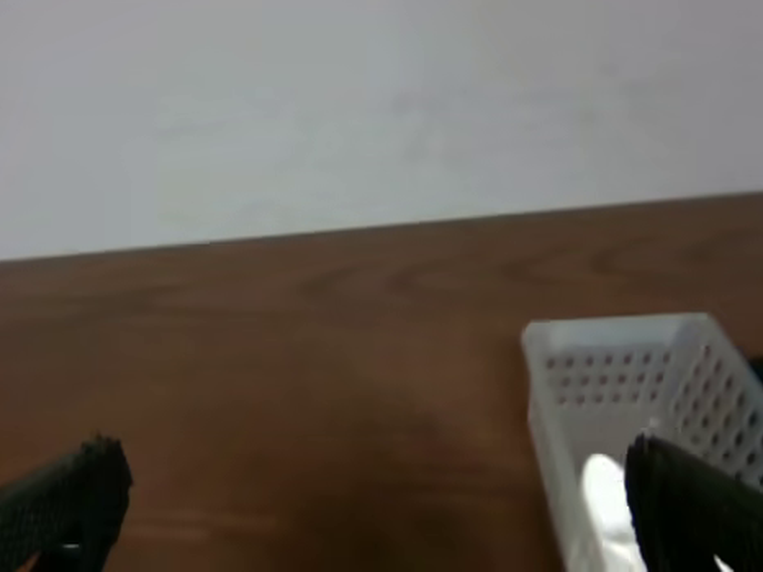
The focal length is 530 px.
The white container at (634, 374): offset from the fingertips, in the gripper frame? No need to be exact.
Move the gripper 0.19 metres to the right, 0.16 metres down and 0.24 metres forward.
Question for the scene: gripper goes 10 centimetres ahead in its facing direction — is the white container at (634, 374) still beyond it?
yes
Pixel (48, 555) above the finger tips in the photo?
No.
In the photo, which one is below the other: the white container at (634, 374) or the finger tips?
The finger tips appear below the white container at (634, 374) in the photo.
